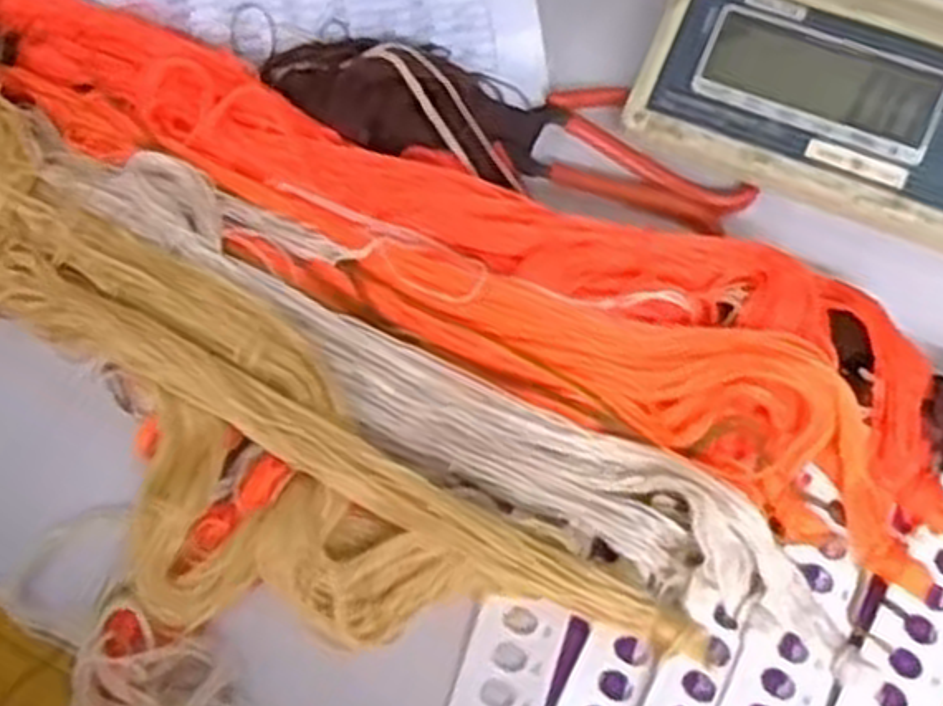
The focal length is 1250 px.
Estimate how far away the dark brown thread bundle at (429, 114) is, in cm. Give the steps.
Endpoints: (265, 60), (540, 137)
Real size: about 12.6 cm
Apparent size = sqrt((540 - 265)^2 + (137 - 60)^2) = 286 px
Distance from the camera = focal length * real size / apparent size = 1250 * 12.6 / 286 = 55.1 cm
